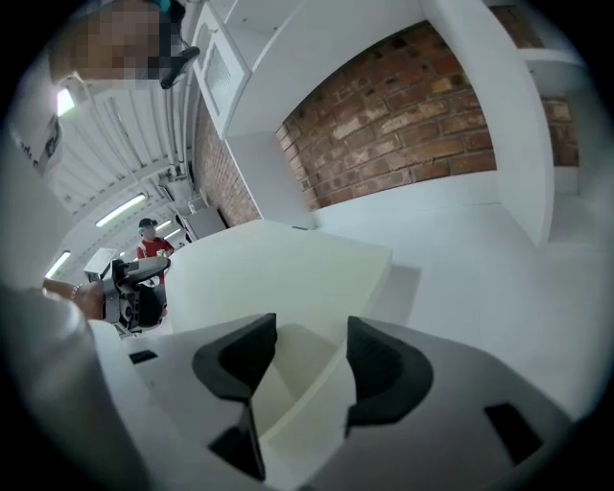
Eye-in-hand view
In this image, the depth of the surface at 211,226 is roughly 2.08m.
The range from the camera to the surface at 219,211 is 2.27m.
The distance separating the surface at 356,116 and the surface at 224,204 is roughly 2.07m.
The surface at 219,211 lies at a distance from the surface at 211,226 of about 0.35m.
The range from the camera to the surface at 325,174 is 0.60m.
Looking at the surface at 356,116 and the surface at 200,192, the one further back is the surface at 200,192.
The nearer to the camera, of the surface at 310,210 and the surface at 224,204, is the surface at 310,210.
